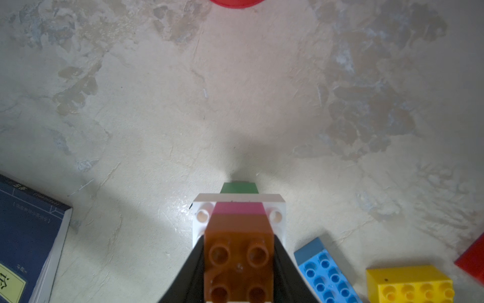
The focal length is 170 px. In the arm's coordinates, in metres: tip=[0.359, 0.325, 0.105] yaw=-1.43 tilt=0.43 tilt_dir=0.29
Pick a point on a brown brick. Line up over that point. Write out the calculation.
Brown brick: at (238, 259)
Spot straight below the gripper: (240, 247)
Error right in the image ≈ -0.001 m
Error up in the image ≈ 0.001 m
Image right, in the arm's axes = (cos(yaw), sin(yaw)) = (cos(-1.43), sin(-1.43)) = (0.140, -0.990)
Image up, in the arm's axes = (-sin(yaw), cos(yaw)) = (0.990, 0.140)
Move = error right * image right + error up * image up = -0.001 * (0.140, -0.990) + 0.001 * (0.990, 0.140) = (0.001, 0.001) m
Goal = tip + move = (0.359, 0.325) + (0.001, 0.001) = (0.360, 0.326) m
Distance to move = sqrt(0.001^2 + 0.001^2) = 0.001 m
Lined up already (within 0.02 m)? 0.001 < 0.02, so yes
